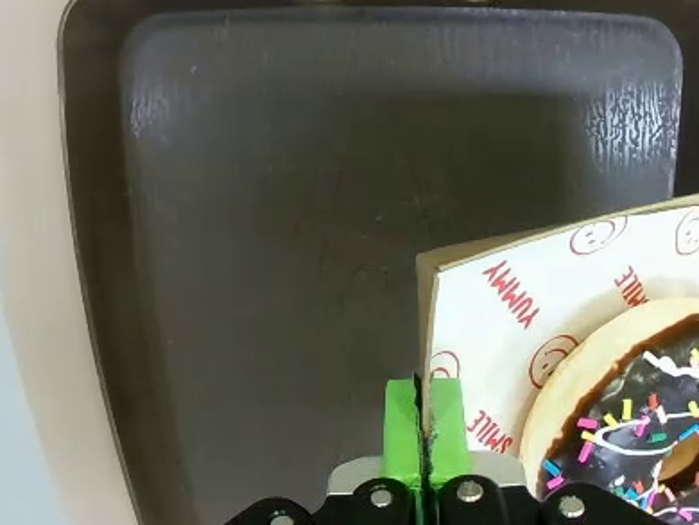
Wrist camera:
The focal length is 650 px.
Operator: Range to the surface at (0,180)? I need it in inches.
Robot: Around 12 in.
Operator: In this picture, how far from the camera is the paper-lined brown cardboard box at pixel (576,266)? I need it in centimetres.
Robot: Around 14 cm.
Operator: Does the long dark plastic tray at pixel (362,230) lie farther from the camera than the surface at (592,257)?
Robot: Yes.
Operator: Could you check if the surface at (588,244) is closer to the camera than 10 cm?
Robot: No.
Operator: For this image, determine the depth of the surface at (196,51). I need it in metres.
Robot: Around 0.27 m.
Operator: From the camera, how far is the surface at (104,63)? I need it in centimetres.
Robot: Around 27 cm.
